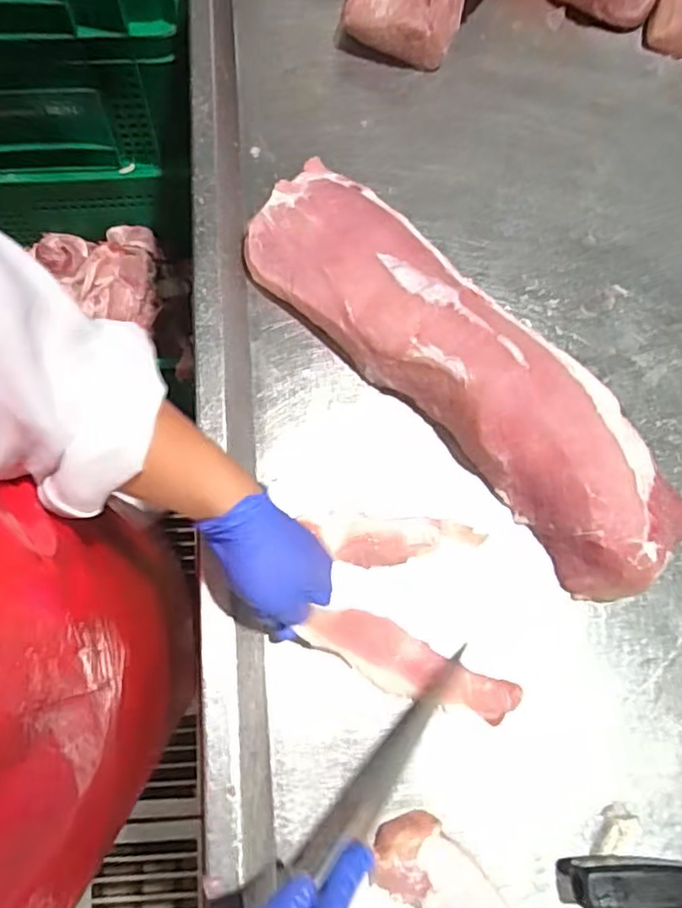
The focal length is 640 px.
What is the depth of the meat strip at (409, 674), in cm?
50.3
